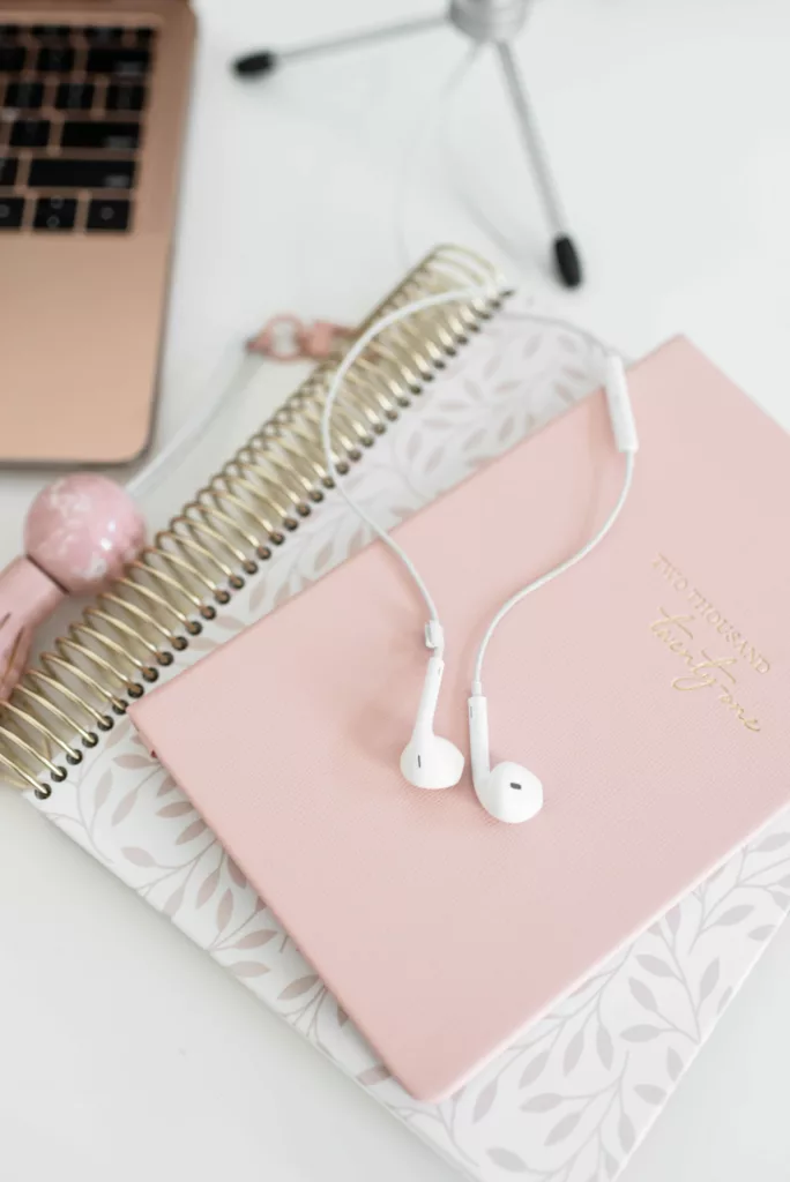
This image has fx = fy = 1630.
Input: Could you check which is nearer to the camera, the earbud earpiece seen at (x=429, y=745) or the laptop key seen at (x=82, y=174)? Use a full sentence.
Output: For the earbud earpiece seen at (x=429, y=745) versus the laptop key seen at (x=82, y=174), closer to the camera is the earbud earpiece.
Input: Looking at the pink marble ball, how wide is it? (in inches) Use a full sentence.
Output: A grasp on the pink marble ball requires a jaw opening of about 1.4 in.
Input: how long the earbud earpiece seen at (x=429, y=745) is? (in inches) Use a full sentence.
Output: The physical length of the earbud earpiece seen at (x=429, y=745) comes to roughly 1.5 in.
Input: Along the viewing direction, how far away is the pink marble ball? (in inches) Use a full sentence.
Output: The distance between the lens and the pink marble ball is 20.5 in.
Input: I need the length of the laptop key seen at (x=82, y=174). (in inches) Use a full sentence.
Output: End to end, the laptop key seen at (x=82, y=174) spans about 1.5 in.
